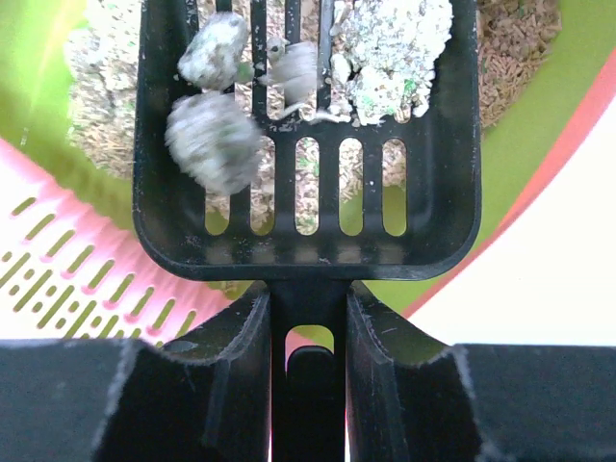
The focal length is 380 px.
I want to know how far pixel [52, 64] is from the black scoop at [289, 255].

Looks like 20.9 cm.

Am I right that pixel [52, 64] is closer to the camera than the black scoop at [289, 255], or not? Reply YES or NO.

NO

Estimate the distance from the camera to pixel [354, 425].

The camera is 8.9 cm from pixel [354, 425].

In terms of depth, which comes first from the camera: pixel [180, 64] or pixel [261, 434]?

Pixel [261, 434] is closer.

What depth would a depth sensor at the camera report for pixel [405, 147]?

Its depth is about 12.9 cm.

Depth reading at pixel [287, 369]?

I'd say 11.1 cm.

Looking at this photo, what's the depth of pixel [168, 42]?

Its depth is about 12.0 cm.

